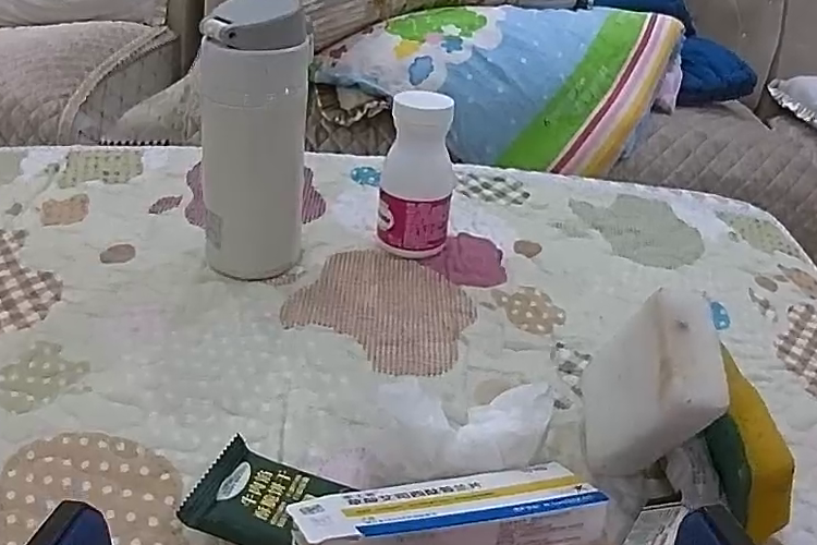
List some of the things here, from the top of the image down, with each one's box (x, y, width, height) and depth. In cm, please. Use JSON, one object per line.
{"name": "white pink plastic bottle", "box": [377, 90, 77, 168], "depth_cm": 43.2}
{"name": "white sponge", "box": [582, 282, 147, 193], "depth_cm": 26.2}
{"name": "yellow cloth", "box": [722, 349, 72, 196], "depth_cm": 24.7}
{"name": "crumpled white tissue", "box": [366, 379, 187, 107], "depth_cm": 28.4}

